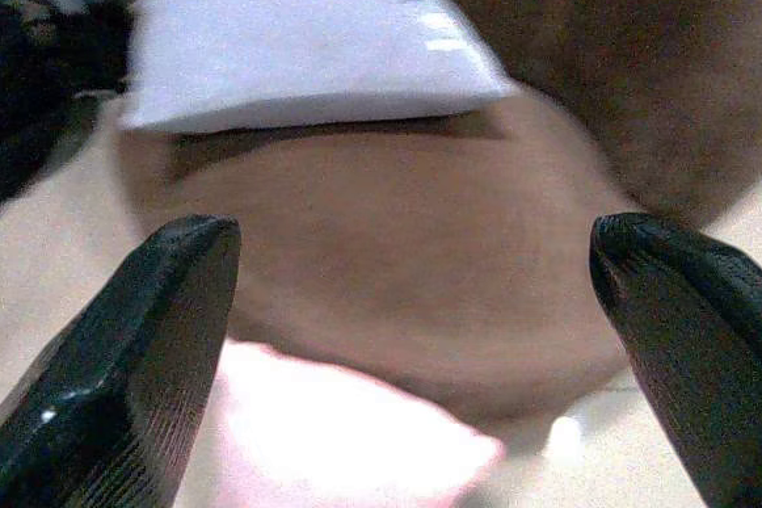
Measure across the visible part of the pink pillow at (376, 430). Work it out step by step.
Physical span ≈ 24.5 cm
Endpoints: (221, 424), (480, 434)
Span in pixels = √((480 - 221)² + (434 - 424)²) = 259 px
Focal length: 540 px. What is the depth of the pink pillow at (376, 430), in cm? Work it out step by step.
Depth = focal length · physical span / span in pixels = 540 · 24.5 / 259 = 51.1 cm
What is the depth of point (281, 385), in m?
0.496
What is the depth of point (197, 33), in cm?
57.9
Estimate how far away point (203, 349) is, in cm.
8.4
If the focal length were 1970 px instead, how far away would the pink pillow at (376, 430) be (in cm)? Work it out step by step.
Depth = focal length · physical span / span in pixels = 1970 · 24.5 / 259 = 186.4 cm
